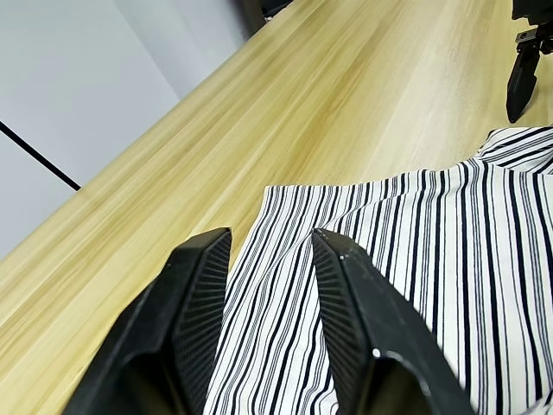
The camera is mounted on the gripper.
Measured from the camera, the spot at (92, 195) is 591 millimetres away.
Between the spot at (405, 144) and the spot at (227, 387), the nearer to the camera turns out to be the spot at (227, 387).
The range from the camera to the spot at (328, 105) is 451 millimetres.
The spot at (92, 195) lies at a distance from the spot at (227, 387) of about 567 millimetres.
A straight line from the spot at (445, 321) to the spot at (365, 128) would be 275 millimetres long.
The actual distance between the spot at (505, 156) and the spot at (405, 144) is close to 99 millimetres.
